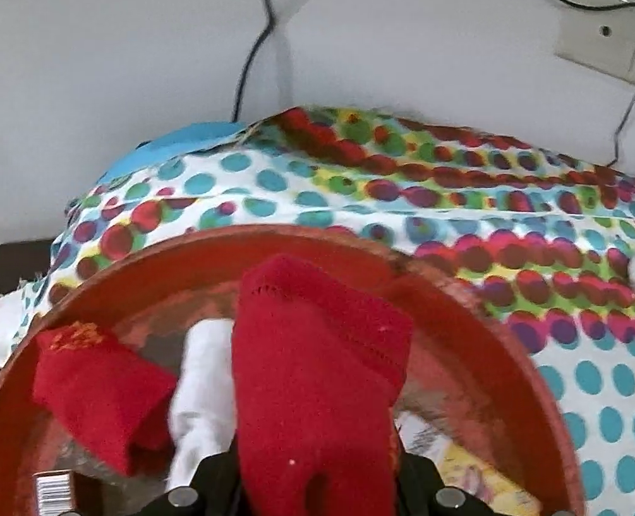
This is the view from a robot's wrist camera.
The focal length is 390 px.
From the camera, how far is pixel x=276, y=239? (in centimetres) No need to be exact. It's roughly 23 centimetres from the lens.
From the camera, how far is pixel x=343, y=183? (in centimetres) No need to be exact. It's roughly 31 centimetres from the lens.
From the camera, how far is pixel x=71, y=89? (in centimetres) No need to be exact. It's roughly 33 centimetres from the lens.
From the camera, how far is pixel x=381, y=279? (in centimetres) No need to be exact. It's roughly 22 centimetres from the lens.
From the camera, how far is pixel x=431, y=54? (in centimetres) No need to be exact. It's roughly 30 centimetres from the lens.
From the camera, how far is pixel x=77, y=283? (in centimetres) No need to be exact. It's roughly 24 centimetres from the lens.
